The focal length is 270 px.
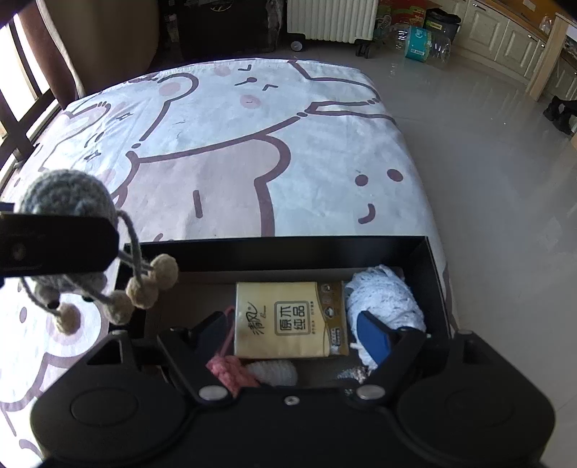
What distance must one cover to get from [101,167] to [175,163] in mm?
124

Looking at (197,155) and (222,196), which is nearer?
(222,196)

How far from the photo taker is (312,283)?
0.185 meters

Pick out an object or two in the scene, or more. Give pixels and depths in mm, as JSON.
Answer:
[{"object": "black box", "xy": [431, 273], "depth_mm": 148}, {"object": "crocheted doll", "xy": [65, 201], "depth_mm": 65}, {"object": "yellow tissue pack", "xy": [288, 318], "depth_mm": 173}, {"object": "cartoon blanket", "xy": [216, 126], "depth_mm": 314}]

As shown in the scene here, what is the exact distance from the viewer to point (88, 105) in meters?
0.387

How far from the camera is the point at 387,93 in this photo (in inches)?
27.85

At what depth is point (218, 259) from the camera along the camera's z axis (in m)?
0.173

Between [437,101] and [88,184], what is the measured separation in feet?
3.230

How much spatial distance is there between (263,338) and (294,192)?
0.149 meters

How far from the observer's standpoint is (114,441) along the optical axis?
0.033 m

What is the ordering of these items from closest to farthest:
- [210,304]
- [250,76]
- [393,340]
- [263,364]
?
[393,340] < [263,364] < [210,304] < [250,76]

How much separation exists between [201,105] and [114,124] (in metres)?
0.158

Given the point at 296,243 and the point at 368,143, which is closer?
the point at 296,243

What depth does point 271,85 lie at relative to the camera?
14.75 inches

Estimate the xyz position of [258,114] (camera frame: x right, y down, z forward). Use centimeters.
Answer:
(-4.8, -18.3, 32.7)

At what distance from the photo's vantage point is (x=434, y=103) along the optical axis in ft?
2.322

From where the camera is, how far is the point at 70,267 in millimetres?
66

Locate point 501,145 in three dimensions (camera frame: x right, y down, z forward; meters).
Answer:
(0.677, -0.343, 0.634)
